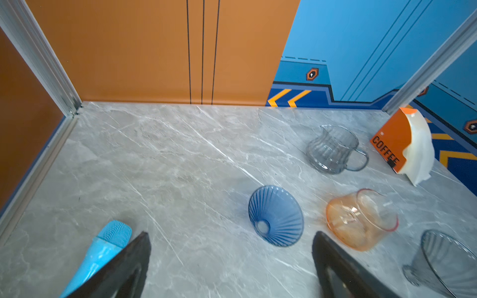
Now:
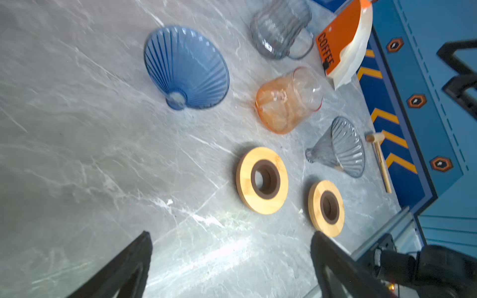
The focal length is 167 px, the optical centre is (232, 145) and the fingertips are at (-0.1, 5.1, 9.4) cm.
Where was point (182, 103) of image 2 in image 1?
[267, 231]
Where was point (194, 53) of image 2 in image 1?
[277, 198]
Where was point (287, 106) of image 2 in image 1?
[362, 221]
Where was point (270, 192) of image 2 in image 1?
out of view
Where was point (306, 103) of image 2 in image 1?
[380, 224]
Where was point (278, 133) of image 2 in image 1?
[359, 250]
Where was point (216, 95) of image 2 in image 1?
[296, 232]
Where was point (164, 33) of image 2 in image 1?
[260, 190]
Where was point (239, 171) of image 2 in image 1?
out of view
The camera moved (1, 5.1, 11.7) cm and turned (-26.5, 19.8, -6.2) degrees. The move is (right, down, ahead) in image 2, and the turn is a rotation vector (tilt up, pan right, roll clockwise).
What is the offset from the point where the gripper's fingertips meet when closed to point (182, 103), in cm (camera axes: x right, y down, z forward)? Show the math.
Same point in image 1: (267, 231)
Lens distortion: small, but non-square pixels can throw off triangulation
Estimated depth: about 24.9 cm
Right of the camera: about -7.5 cm
Down from the camera: about -5.9 cm
Offset = (right, down, depth) - fingertips = (-7.5, -5.9, 24.9) - (-0.1, 5.1, 9.4) = (-7.4, -11.0, 15.5) cm
Between the fingers? no
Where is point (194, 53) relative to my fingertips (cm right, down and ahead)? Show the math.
Same point in image 1: (277, 198)
Lens distortion: small, but non-square pixels can throw off triangulation
Estimated depth: about 21.2 cm
Right of the camera: about -4.9 cm
Down from the camera: about -11.0 cm
Offset = (right, down, depth) - fingertips = (-4.9, -11.0, 21.2) - (-0.1, 5.1, 9.4) = (-4.8, -16.1, 11.8) cm
Between the fingers? no
